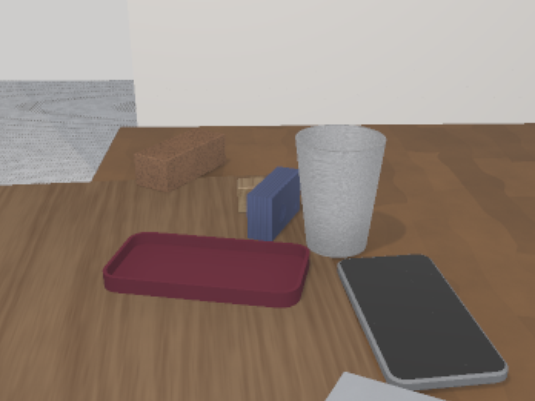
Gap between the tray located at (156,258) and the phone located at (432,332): 0.9 in
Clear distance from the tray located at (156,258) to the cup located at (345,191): 0.5 in
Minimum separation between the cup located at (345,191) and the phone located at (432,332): 0.6 in
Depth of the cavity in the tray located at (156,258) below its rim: 0.4 in
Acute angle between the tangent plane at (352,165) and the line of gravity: 7°
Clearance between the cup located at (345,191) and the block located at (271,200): 0.9 in
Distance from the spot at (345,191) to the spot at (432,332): 5.2 in
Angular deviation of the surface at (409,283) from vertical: 90°
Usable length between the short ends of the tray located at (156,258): 5.6 in
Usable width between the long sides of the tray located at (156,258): 2.9 in
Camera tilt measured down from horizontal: 23°
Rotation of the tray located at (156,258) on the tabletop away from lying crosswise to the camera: 11°
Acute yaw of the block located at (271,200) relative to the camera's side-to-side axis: 69°
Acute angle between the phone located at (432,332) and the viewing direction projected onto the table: 7°
